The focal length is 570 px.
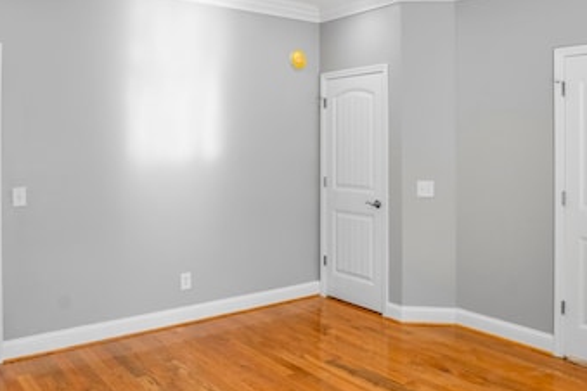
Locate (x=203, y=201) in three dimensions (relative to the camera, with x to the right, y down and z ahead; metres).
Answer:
(-0.74, 0.05, 4.81)

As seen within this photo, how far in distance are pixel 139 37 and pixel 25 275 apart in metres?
1.91

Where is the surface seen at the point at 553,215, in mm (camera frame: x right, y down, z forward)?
(1799, 137, 3864)

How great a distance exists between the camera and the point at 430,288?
4598 mm

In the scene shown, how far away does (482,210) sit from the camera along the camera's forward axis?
14.2 feet

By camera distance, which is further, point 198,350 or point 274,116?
point 274,116

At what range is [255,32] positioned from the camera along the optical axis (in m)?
5.05

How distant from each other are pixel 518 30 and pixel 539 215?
133 cm

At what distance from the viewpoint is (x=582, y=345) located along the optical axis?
3701mm

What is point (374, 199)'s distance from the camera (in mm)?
4919

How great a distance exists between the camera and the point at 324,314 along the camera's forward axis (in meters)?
4.94

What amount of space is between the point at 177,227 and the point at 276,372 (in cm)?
159

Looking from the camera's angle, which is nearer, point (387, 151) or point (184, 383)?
point (184, 383)

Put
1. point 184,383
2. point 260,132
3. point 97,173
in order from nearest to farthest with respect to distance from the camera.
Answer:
point 184,383
point 97,173
point 260,132

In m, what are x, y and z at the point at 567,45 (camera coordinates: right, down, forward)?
(1.83, -1.00, 3.76)

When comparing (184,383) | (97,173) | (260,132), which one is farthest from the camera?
(260,132)

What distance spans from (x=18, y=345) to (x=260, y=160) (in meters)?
2.37

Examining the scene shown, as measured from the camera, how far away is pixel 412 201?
4626 mm

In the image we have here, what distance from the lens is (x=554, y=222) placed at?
3.85m

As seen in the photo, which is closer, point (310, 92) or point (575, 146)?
point (575, 146)

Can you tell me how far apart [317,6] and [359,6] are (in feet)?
1.50

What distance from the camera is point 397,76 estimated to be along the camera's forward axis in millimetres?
4647

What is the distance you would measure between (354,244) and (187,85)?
6.50 feet
